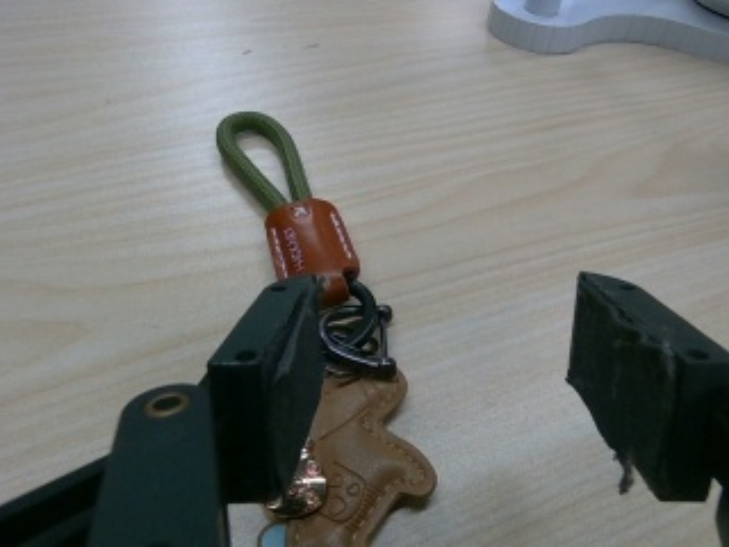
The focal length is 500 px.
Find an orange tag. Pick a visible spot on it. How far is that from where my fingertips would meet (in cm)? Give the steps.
Where the fingertips would meet: at (450, 306), depth ≈ 11.4 cm
Orange tag: at (313, 249), depth ≈ 15.1 cm
Forward = object depth - fingertip depth = 15.1 - 11.4 = 3.7 cm
Right of the fingertips ≈ -3.8 cm
Down from the fingertips ≈ -1.5 cm
Straight-line distance = sqrt(forward^2 + right^2 + down^2) = sqrt(3.7^2 + (-3.8)^2 + (-1.5)^2) = 5.5 cm
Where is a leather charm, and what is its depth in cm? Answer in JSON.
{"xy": [379, 472], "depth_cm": 11.6}
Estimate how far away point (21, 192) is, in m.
0.17
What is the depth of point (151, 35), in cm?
25.1
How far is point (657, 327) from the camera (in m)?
0.08
